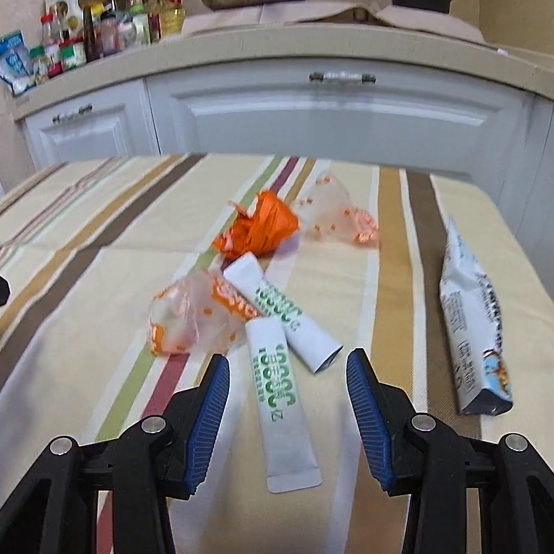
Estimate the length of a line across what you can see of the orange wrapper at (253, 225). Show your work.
Physical span ≈ 5.5 cm
Edges: (222, 254), (282, 201)
Apparent span = sqrt((282 - 222)^2 + (254 - 201)^2) = 80 px
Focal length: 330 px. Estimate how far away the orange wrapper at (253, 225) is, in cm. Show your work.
Distance = focal length * physical span / apparent span = 330 * 5.5 / 80 = 22.7 cm
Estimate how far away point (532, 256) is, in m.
0.54
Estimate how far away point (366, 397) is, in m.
0.09
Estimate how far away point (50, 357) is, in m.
0.17
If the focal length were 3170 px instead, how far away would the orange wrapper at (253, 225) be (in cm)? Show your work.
Distance = focal length * physical span / apparent span = 3170 * 5.5 / 80 = 217.9 cm
